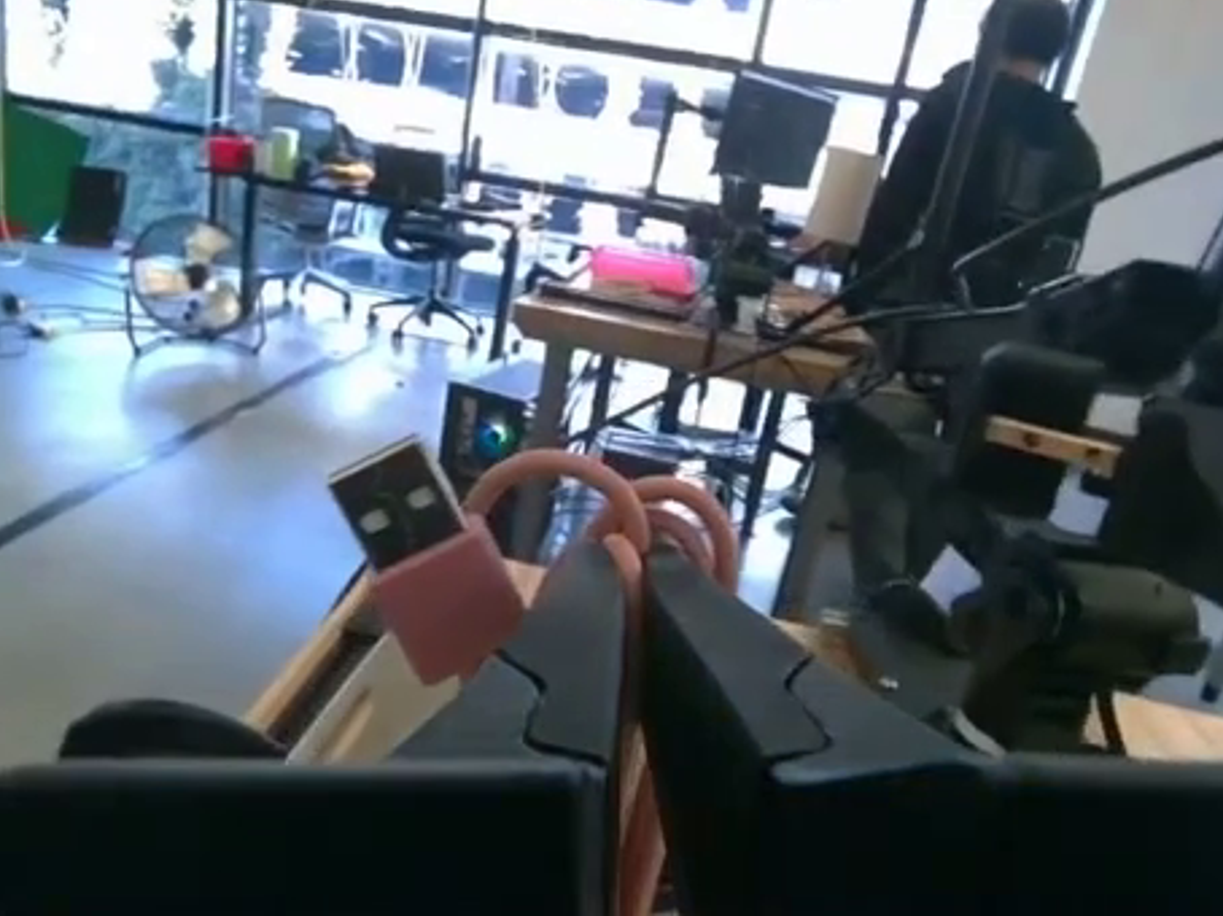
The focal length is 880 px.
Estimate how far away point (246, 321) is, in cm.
382.9
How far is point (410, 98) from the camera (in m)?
4.299
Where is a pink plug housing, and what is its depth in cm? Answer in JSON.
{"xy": [451, 607], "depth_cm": 11.7}
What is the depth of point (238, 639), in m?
1.886
